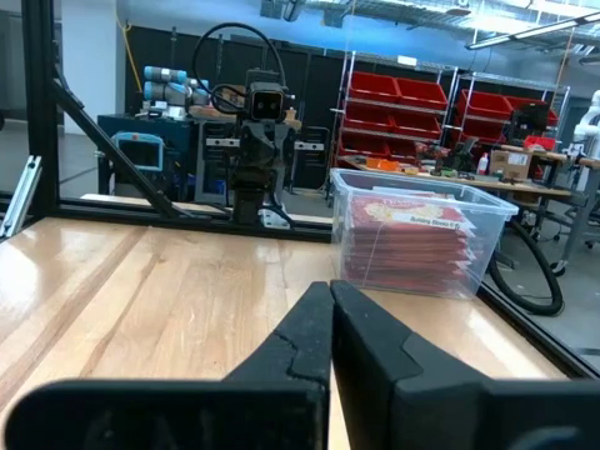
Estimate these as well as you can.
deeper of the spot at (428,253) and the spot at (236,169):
The spot at (236,169)
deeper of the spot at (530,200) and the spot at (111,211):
The spot at (530,200)
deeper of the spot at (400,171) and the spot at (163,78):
The spot at (400,171)
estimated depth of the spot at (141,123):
8 ft
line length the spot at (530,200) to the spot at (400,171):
5 ft
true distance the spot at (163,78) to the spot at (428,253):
8 ft
